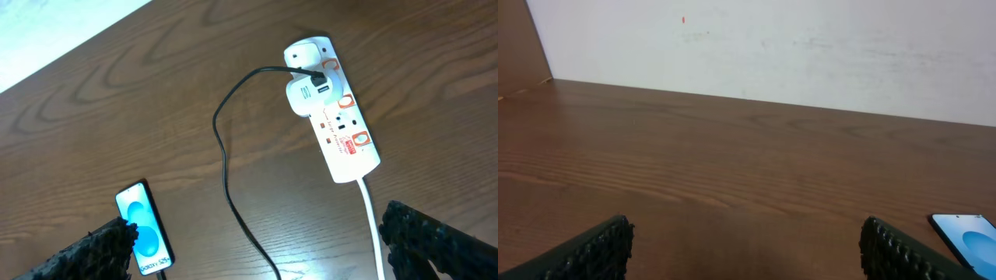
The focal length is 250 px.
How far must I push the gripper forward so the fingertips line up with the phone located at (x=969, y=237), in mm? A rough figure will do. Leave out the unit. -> 148
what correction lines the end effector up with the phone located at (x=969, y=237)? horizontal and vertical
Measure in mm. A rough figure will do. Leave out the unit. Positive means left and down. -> (-265, 165)
